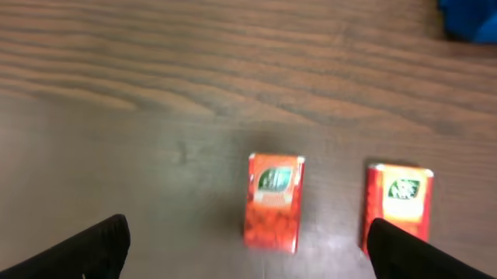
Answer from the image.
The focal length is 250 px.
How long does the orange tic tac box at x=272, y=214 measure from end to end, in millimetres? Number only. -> 63
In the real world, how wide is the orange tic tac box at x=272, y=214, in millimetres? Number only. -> 36
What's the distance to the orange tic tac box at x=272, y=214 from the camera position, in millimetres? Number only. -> 168
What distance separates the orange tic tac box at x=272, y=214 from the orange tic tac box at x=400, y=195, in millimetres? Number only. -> 85
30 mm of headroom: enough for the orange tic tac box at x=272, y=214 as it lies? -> Yes.
